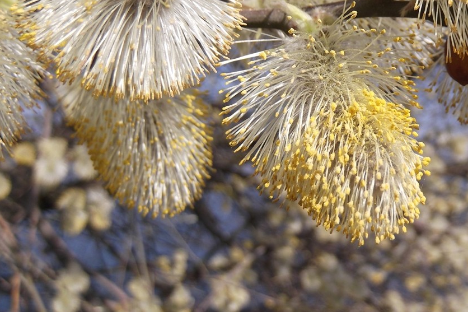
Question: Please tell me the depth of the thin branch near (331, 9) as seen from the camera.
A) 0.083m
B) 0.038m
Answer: A

